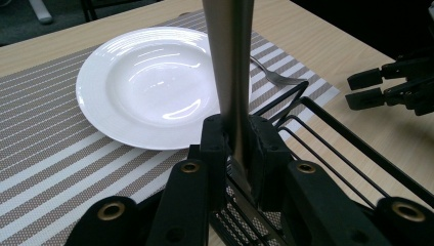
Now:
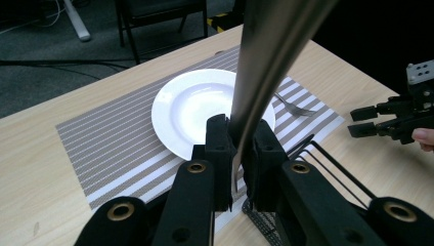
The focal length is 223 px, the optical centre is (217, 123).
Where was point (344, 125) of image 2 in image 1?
[339, 97]
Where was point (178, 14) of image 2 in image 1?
out of view
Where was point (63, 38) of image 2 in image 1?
[20, 20]
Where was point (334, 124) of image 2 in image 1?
[326, 97]
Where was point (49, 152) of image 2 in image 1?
out of view
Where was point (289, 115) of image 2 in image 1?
[270, 85]
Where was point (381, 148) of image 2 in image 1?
[386, 123]
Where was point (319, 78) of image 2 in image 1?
[307, 44]
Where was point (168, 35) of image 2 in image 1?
hidden
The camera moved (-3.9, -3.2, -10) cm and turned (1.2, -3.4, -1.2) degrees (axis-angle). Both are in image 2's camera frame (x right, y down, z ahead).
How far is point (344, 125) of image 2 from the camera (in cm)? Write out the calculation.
Same point in image 1: (339, 97)
Lens distortion: small
Without the rotation = (339, 97) rotated by (-1.2, 3.4, 1.2) degrees = (357, 104)
Disparity in y = 104 − 125 = -21 px
Pixels from centre = 104 − 123 = -19 px
Depth = (focal length × move down − pixels from centre × move ahead) ÷ disparity = (223 × (-3.2) − (-19) × (-10)) ÷ (-21) = (-713.6 − 190) ÷ (-21) = -903.6 ÷ (-21) = 43.0 cm
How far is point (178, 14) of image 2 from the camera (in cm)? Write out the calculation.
Same point in image 1: out of view, so can't triangulate
Depth by eye ≈ 112.3 cm
